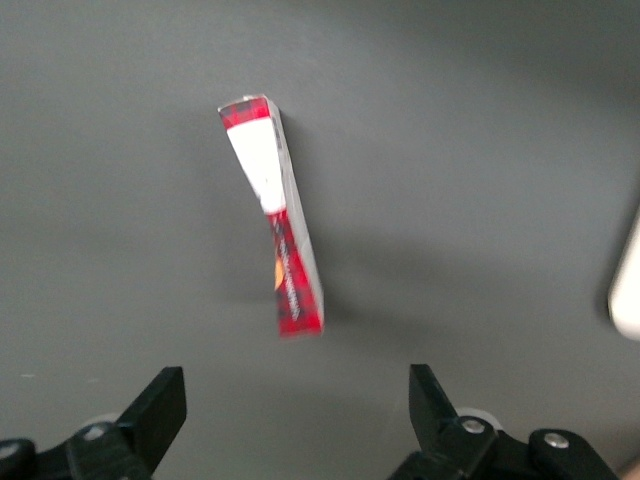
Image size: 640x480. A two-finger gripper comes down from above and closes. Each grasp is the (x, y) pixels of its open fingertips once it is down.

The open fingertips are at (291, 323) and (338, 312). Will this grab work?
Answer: No

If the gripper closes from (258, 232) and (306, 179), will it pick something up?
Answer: Yes

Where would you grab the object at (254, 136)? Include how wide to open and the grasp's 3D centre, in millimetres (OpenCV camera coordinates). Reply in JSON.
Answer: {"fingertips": [[263, 224], [306, 215]], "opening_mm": 41, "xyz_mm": [-35, -23, 355]}

